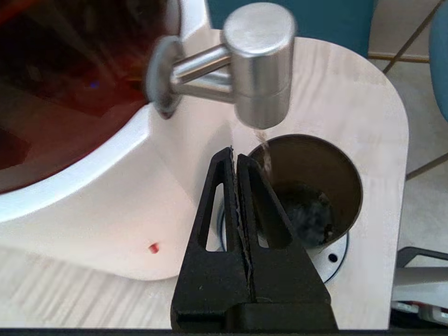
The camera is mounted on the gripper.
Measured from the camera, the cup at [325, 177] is 23.0 centimeters away.
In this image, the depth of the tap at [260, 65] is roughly 10.3 centimeters.
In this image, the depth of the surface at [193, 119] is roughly 18.0 centimeters.
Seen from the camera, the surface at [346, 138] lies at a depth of 37.8 centimeters.
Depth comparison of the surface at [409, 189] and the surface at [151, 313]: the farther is the surface at [409, 189].
